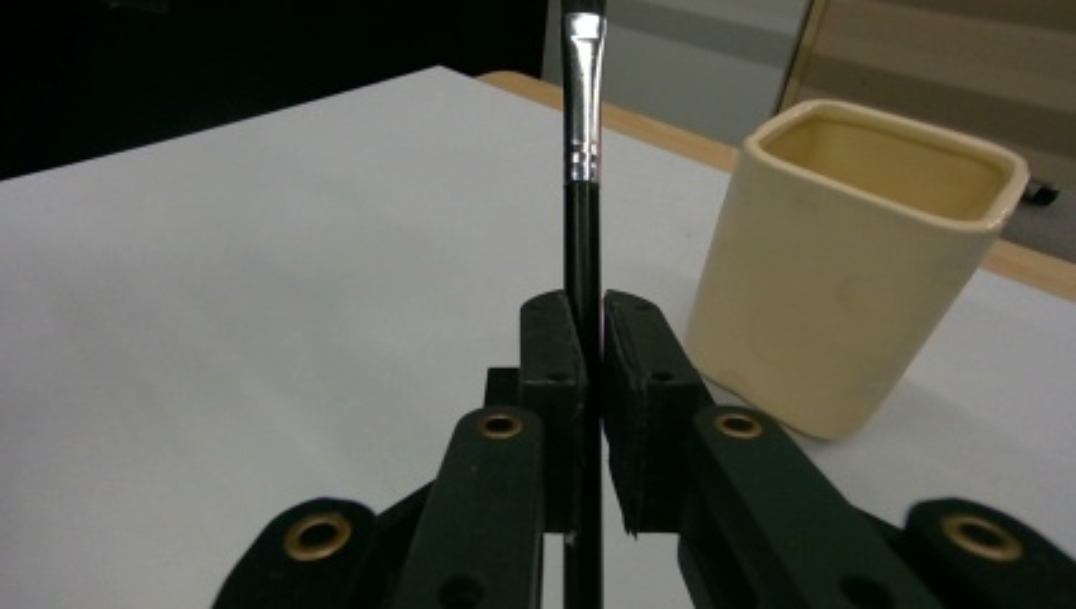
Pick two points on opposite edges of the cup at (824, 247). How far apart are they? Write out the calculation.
Physical size: about 8.0 cm
Edges: (727, 194), (945, 313)
Size in pixels = sqrt((945 - 727)^2 + (313 - 194)^2) = 248 px
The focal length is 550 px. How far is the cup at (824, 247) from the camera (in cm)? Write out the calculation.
Depth = focal length * physical size / size in pixels = 550 * 8.0 / 248 = 17.7 cm
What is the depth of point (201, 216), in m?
0.343
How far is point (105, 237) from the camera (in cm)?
32.1
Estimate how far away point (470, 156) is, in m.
0.423
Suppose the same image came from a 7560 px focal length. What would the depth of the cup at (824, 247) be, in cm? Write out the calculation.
Depth = focal length * physical size / size in pixels = 7560 * 8.0 / 248 = 243.9 cm
